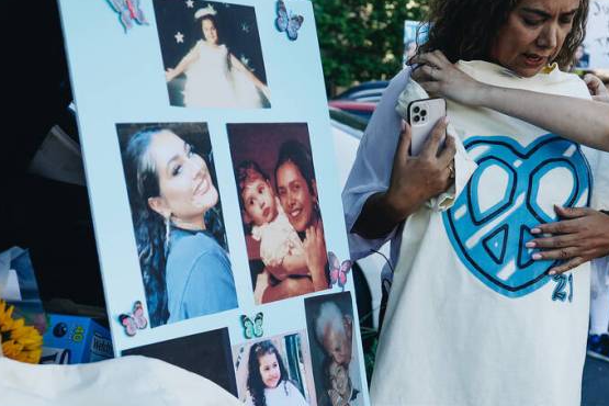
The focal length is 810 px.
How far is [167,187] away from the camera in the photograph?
1.41 m

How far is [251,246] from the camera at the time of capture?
1550mm

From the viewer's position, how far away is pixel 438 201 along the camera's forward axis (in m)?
1.76

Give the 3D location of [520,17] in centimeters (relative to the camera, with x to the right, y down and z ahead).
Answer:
(47, -41, 179)

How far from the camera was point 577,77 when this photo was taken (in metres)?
2.02

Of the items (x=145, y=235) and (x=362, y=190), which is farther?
(x=362, y=190)

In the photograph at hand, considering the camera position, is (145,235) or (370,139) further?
(370,139)

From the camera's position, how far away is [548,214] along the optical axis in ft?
6.01

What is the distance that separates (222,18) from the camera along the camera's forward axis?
5.10 feet

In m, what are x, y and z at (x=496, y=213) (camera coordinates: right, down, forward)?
(0.43, 0.02, 1.80)

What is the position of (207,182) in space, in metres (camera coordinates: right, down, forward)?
(-0.17, -0.04, 1.49)

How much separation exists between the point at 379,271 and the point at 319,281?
2499 mm

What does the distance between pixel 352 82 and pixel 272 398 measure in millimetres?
11230

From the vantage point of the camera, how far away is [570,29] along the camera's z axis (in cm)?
185

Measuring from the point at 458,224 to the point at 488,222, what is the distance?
0.23 ft

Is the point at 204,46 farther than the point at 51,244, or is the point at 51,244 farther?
the point at 51,244

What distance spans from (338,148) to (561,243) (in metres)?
2.73

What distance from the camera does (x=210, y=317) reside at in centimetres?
146

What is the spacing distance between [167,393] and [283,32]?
798 mm

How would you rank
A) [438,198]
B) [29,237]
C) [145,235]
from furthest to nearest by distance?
[29,237] > [438,198] > [145,235]

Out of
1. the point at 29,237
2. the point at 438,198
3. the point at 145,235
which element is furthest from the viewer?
the point at 29,237

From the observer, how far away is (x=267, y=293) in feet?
5.15

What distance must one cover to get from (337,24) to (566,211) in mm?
10399
